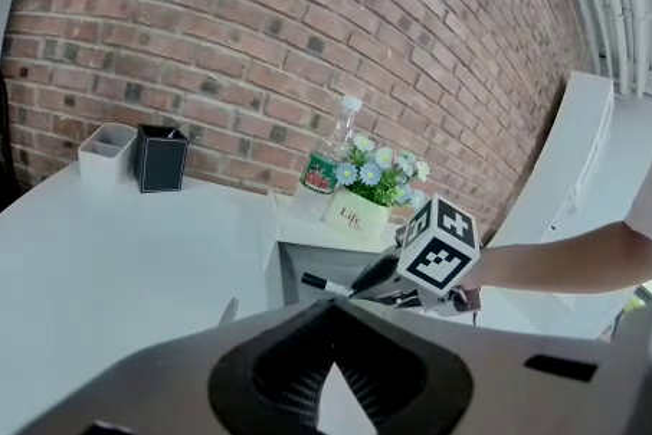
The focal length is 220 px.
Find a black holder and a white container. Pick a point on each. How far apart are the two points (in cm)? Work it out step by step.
Black holder: at (160, 154), depth ≈ 35.5 cm
White container: at (356, 216), depth ≈ 38.2 cm
Gap in the image plane ≈ 39.0 cm
Depth gap = 38.2 − 35.5 = 2.7 cm
Distance = √(gap in the image plane² + depth gap²) = √(39.0² + 2.7²) = 39.1 cm
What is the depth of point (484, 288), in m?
0.551
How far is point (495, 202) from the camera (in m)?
1.043
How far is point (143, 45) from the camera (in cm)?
33.7
